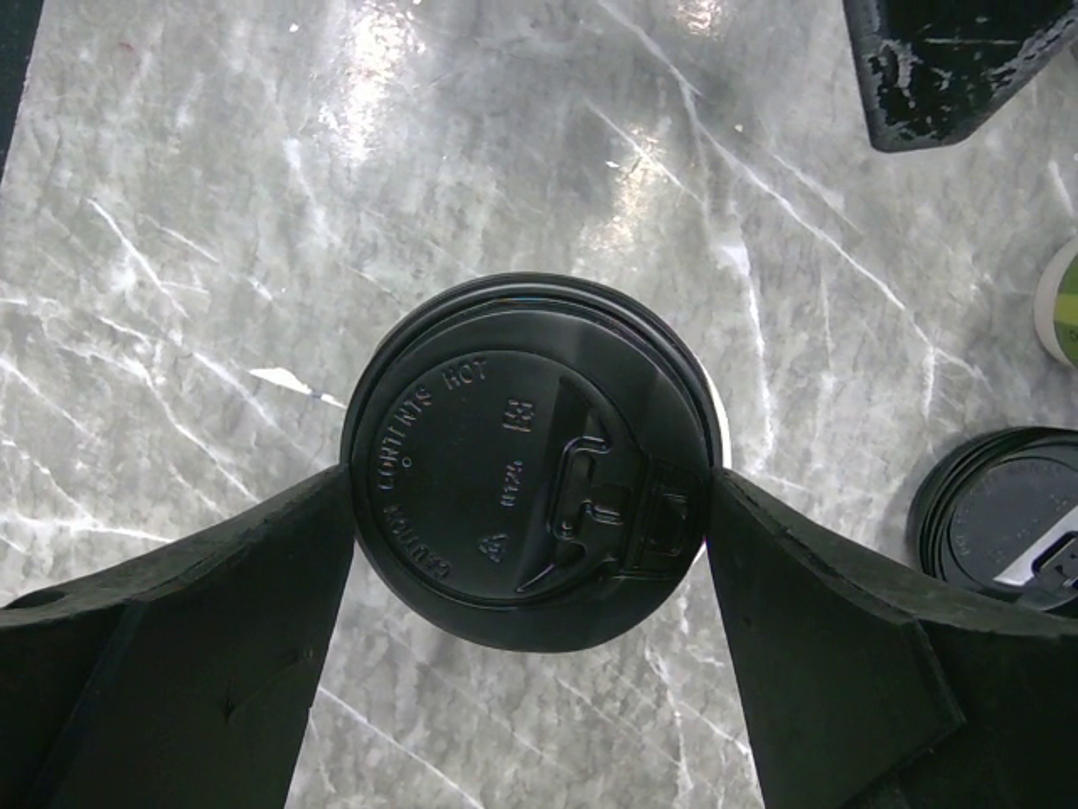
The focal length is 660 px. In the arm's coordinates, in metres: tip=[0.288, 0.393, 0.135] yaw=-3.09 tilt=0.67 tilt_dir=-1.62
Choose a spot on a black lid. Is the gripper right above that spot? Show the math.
Black lid: at (533, 447)
Going straight down, the gripper lands at: (528, 483)
Offset right in the image ≈ 0.002 m
Offset up in the image ≈ 0.010 m
Image right, in the arm's axes = (cos(yaw), sin(yaw)) = (cos(-3.09), sin(-3.09)) = (-0.999, -0.052)
Image up, in the arm's axes = (-sin(yaw), cos(yaw)) = (0.052, -0.999)
Move = offset right × image right + offset up × image up = 0.002 × (-0.999, -0.052) + 0.010 × (0.052, -0.999) = (-0.001, -0.010) m
Target = tip + move = (0.288, 0.393) + (-0.001, -0.010) = (0.287, 0.383) m
Length of the move = √((-0.001)² + (-0.010)²) = 0.010 m
Lined up (within 0.02 m)? 0.010 < 0.02, so yes
